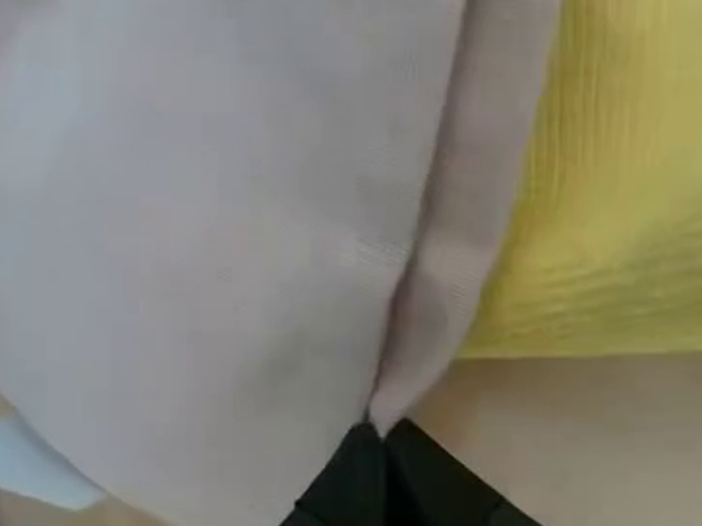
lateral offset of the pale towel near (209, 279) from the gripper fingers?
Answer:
Left: 3.7 cm.
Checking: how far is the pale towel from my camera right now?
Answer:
13.7 cm.
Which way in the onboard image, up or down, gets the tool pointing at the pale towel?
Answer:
Up.
